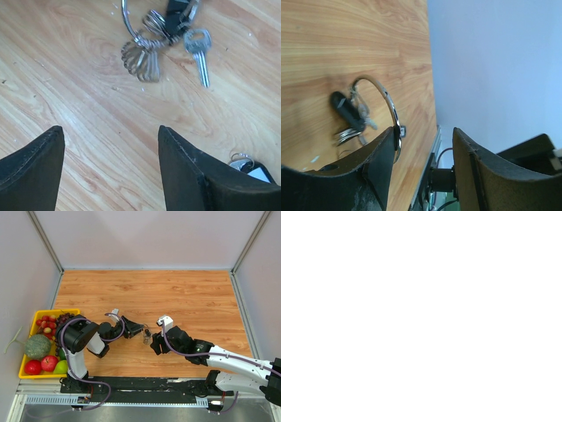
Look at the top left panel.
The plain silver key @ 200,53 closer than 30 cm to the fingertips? Yes
